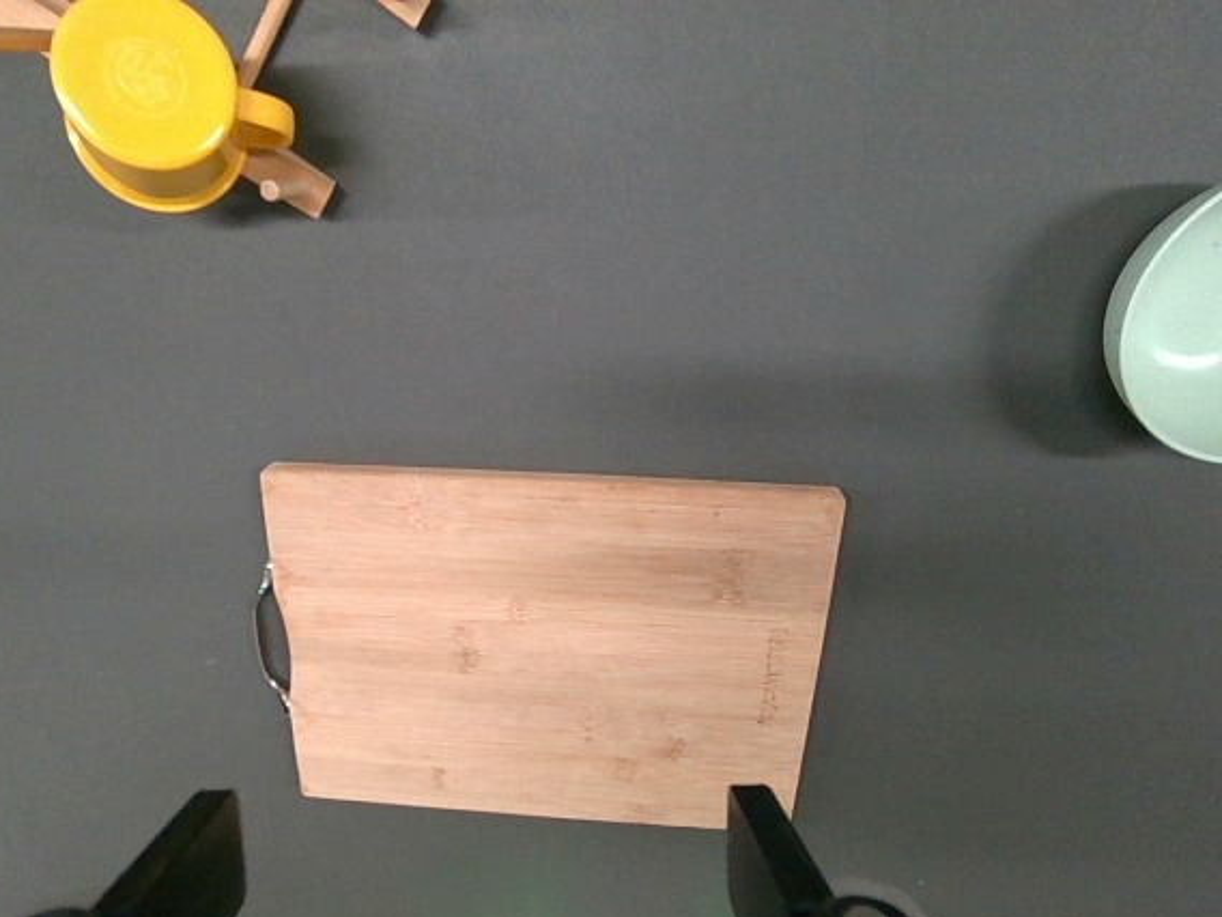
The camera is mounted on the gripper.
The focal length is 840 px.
Prompt: What's the range from the camera to the wooden cutting board near (556, 649) in mm? Leave out the unit.
Response: 504

Prompt: How wide does the wooden cutting board near (556, 649) measure in mm? Leave out the unit.
Response: 327

